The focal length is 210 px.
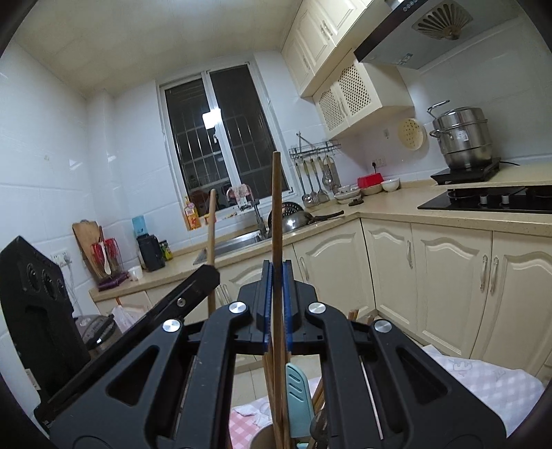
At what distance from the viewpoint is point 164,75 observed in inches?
57.33

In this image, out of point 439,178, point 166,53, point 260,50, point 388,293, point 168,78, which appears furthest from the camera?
point 260,50

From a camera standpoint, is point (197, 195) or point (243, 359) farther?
point (197, 195)

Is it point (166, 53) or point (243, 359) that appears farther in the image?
point (166, 53)

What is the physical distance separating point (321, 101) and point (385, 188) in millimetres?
880

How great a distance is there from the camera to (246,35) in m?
1.32

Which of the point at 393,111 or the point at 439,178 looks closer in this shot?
the point at 439,178

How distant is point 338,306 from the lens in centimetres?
117.9

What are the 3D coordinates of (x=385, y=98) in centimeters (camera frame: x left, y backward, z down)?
(-62.0, -99.1, -65.9)

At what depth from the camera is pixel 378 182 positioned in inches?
61.96

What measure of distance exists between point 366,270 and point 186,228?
1.31 metres

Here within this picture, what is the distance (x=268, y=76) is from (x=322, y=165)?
94.1 centimetres

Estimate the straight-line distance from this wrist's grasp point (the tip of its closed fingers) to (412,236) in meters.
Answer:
0.89

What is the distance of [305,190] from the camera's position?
1.72 meters

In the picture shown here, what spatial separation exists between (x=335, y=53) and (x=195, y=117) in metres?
1.23

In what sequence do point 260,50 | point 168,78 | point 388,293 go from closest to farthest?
point 388,293 → point 168,78 → point 260,50

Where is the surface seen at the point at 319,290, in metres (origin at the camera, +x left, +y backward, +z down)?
(-0.236, -1.144, 0.441)

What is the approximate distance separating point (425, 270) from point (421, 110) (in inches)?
38.22

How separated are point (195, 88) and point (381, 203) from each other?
1781mm

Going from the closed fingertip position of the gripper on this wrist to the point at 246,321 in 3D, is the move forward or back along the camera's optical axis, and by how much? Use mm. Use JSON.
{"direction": "back", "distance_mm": 55}

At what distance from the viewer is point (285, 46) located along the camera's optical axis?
1491mm

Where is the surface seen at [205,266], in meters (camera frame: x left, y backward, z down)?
(0.050, -0.139, 0.037)

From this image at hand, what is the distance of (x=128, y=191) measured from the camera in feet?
4.50

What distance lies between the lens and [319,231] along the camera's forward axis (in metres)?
1.13

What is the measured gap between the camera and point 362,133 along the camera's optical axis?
1666 millimetres

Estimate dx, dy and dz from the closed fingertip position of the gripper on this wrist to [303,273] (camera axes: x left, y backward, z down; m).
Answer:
(-0.135, -0.989, 0.291)

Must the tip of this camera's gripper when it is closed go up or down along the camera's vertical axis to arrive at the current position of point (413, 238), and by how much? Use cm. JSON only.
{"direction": "down", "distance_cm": 7.4}
